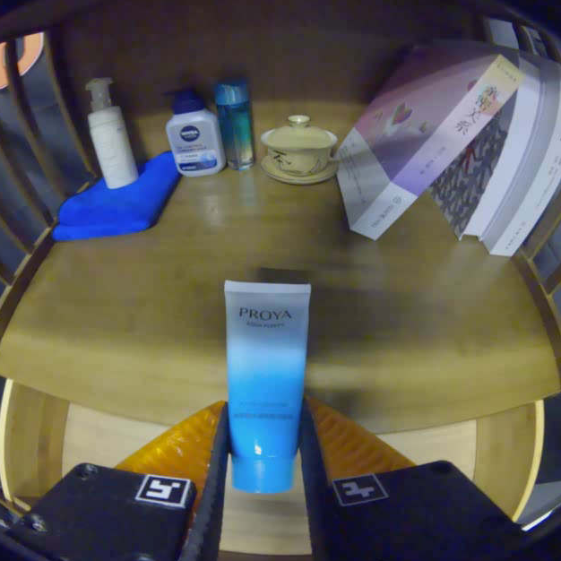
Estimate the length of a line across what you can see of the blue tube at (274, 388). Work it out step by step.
Real size ≈ 3.4 cm
Edges: (227, 386), (303, 390)
Size in pixels = √((303 - 227)² + (390 - 386)²) = 76 px
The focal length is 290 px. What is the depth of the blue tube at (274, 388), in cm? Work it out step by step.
Distance from the camera = focal length × real size / size in pixels = 290 × 3.4 / 76 = 13.0 cm
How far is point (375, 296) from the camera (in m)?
0.241
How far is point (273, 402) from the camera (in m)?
0.120
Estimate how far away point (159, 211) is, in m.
0.334
